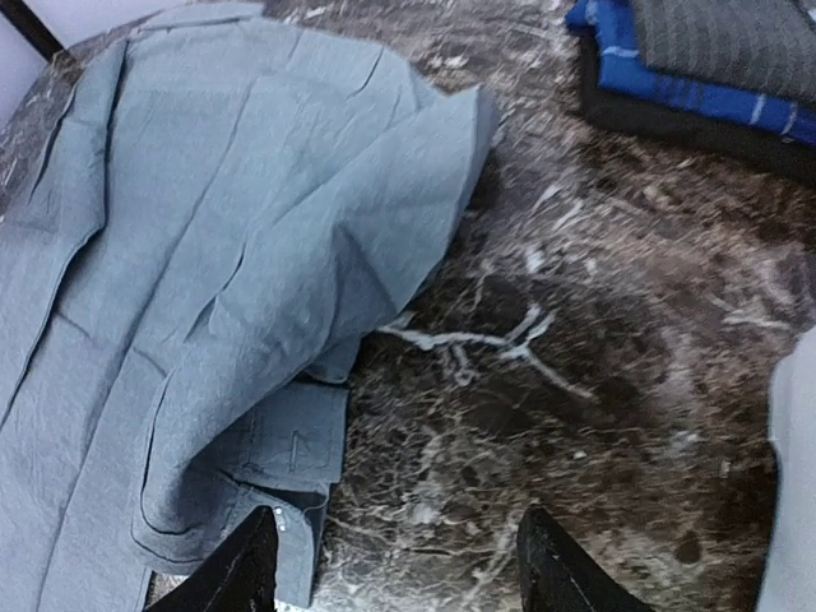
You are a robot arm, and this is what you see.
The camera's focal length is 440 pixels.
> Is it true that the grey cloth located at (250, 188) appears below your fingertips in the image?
no
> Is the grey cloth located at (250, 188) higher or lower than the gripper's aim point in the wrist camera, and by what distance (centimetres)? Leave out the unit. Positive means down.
-4.3
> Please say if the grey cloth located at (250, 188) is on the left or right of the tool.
left
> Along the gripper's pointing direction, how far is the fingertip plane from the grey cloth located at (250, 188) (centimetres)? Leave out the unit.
20.7
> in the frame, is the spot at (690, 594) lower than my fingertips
yes
